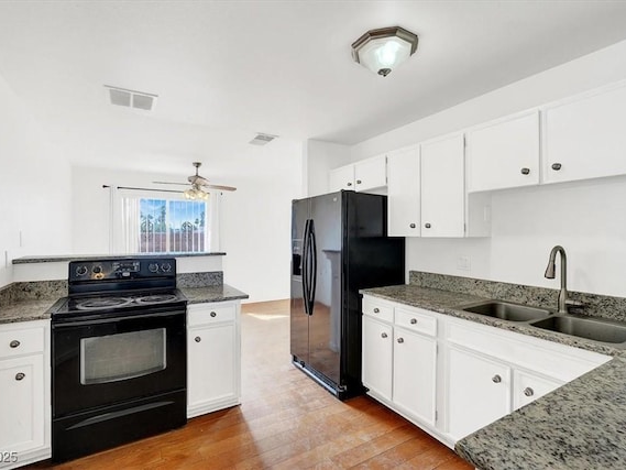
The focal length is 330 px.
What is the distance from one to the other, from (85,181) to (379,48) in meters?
5.35

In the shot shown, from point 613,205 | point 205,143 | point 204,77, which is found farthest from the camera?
point 205,143

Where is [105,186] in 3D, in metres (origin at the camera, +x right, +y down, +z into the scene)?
(-3.44, -0.80, 5.40)

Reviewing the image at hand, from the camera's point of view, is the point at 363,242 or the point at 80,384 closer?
the point at 80,384

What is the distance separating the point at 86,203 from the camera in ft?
17.4

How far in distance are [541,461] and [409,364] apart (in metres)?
1.81

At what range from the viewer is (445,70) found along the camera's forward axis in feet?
7.22

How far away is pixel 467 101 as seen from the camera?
2.70m

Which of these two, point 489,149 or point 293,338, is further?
point 293,338

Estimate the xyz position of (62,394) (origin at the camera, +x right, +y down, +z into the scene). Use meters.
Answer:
(-1.54, 0.98, 2.00)

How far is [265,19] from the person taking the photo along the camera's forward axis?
1667 mm

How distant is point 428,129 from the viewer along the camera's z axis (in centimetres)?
304

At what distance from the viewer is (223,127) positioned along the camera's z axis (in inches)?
130

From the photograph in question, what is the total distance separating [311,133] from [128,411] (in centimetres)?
285

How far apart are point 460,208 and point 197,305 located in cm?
205

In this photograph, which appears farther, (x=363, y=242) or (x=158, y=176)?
(x=158, y=176)

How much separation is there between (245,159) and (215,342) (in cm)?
297

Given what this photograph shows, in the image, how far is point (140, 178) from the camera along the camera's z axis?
5671mm

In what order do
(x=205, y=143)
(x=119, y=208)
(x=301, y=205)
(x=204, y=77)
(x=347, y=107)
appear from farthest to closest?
(x=119, y=208), (x=205, y=143), (x=301, y=205), (x=347, y=107), (x=204, y=77)

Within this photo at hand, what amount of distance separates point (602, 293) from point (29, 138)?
14.4 ft

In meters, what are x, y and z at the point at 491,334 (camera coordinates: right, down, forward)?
(1.00, 0.56, 1.87)

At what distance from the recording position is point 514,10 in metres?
1.62

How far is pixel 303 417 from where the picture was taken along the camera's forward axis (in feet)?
8.23
